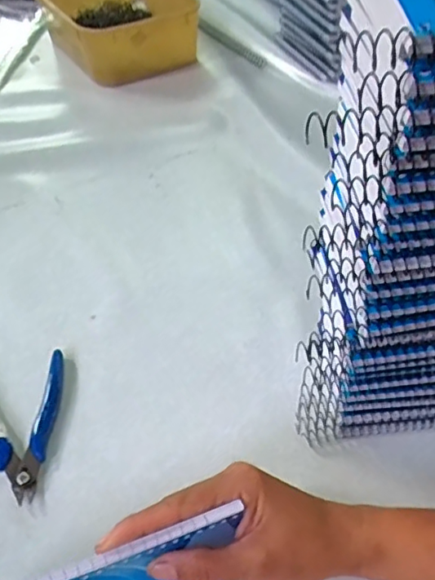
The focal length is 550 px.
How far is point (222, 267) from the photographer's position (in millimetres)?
495

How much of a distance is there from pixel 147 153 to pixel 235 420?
1.131ft

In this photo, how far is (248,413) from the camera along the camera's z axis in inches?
15.59

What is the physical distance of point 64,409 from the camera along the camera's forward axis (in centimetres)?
40.7

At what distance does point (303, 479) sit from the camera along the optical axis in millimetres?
366

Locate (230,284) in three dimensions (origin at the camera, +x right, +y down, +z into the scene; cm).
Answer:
(1.2, -0.4, 47.9)

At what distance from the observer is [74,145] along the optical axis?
64.4 centimetres

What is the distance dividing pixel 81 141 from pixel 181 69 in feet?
0.633

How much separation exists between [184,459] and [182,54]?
1.788 feet

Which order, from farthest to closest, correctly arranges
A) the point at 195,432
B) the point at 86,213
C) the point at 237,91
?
the point at 237,91 > the point at 86,213 > the point at 195,432

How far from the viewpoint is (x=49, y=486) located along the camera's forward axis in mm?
366

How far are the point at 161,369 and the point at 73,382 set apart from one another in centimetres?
6.4

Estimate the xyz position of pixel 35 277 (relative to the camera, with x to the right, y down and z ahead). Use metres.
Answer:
(-0.155, -0.008, 0.502)

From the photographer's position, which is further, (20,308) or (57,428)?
(20,308)

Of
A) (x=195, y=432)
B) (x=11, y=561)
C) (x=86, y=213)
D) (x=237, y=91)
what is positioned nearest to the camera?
(x=11, y=561)

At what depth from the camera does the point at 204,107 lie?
2.251 ft

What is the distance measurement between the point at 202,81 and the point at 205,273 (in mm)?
345

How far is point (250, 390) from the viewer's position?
41.0cm

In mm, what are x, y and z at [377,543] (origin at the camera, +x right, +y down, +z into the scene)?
(86, 138, 280)

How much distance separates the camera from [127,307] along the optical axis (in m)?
0.474

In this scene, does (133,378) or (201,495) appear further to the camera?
(133,378)

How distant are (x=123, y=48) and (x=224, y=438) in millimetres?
506

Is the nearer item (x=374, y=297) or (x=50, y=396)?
(x=374, y=297)
